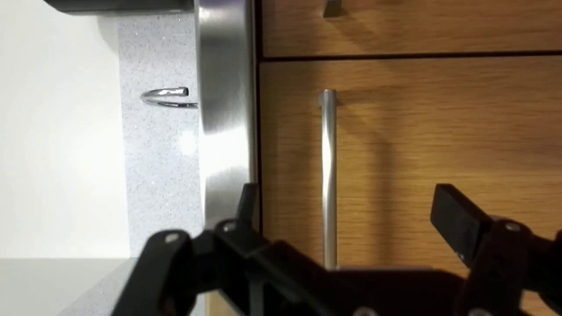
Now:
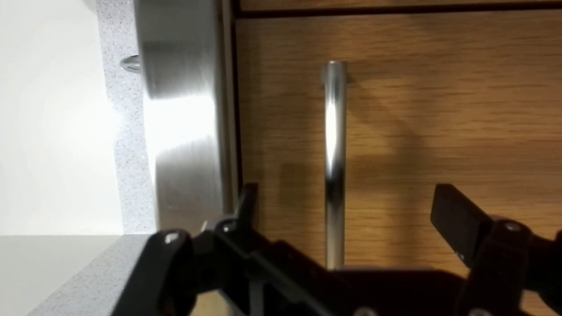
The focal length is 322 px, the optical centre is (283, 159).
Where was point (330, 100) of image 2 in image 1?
[325, 118]
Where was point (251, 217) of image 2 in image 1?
on the gripper
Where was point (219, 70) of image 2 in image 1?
[250, 95]
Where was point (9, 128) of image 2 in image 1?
[29, 155]
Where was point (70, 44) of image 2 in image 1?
[92, 80]
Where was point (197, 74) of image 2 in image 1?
[236, 97]
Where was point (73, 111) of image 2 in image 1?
[91, 139]
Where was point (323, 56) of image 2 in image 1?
[320, 87]
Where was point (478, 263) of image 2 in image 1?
on the gripper
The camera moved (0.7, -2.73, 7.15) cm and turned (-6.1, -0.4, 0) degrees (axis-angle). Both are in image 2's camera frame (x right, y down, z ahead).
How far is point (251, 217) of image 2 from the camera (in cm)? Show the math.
Same point in image 1: it moves with the camera, so can't triangulate
Depth by eye ~ 12.7 cm
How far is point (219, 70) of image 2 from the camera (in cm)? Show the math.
Same point in image 1: (250, 95)
Lens distortion: small
With the camera's turn undone = (250, 95) rotated by (6.1, 0.4, 0) degrees = (251, 59)
Shift in x = 251 - 219 = 32 px
Pixels from centre = 251 - 283 = -32 px
Depth = (focal length * move right - pixels from centre * move ahead) / shift = (322 * 0.7 - (-32) * 7.15) / 32 = (225.4 - (-228.8)) / 32 = 454.2 / 32 = 14.2 cm
